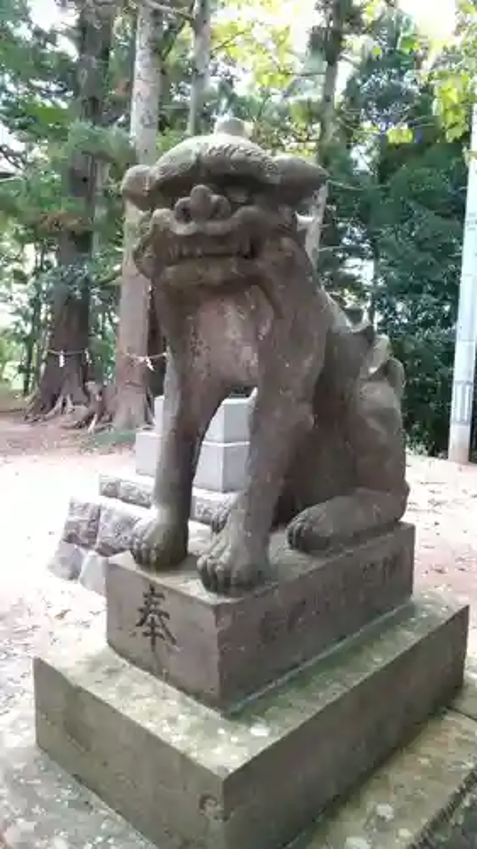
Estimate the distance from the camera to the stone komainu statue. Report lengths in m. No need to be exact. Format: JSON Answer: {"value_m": 1.9}
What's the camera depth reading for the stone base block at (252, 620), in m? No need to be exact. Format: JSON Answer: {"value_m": 1.9}
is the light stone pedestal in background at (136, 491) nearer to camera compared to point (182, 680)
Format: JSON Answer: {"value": false}
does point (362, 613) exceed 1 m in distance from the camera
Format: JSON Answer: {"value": true}
